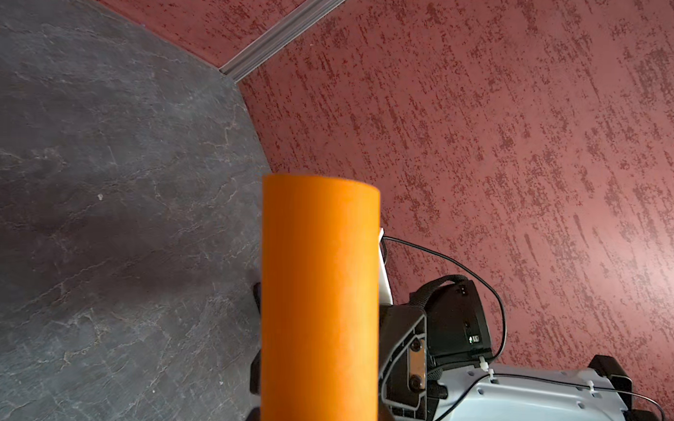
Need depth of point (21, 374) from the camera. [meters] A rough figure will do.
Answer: I'd say 0.23m.
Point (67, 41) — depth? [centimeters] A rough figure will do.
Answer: Roughly 39cm.
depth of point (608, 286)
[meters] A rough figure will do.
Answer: Somewhere near 0.64m.
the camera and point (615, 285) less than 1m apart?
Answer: Yep
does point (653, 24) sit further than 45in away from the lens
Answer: Nope
